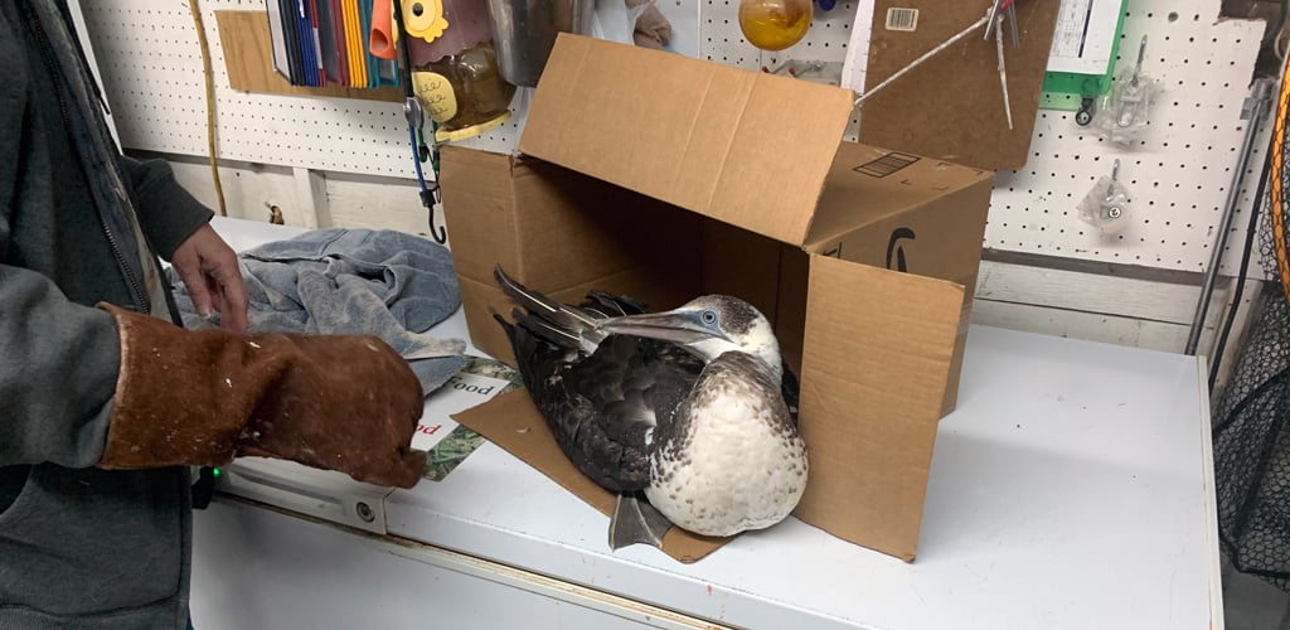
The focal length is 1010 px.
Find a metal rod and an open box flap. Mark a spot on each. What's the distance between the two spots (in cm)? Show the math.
Metal rod: at (1230, 213), depth ≈ 141.6 cm
Open box flap: at (690, 132), depth ≈ 112.0 cm
Difference across the image ≈ 77.5 cm
Depth difference = 141.6 - 112.0 = 29.6 cm
Distance = √(difference across the image² + depth difference²) = √(77.5² + 29.6²) = 83.0 cm
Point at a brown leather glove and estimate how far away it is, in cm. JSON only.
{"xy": [261, 401], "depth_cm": 93.5}
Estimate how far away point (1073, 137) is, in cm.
147.2
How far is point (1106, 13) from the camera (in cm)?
136.9
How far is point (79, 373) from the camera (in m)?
0.843
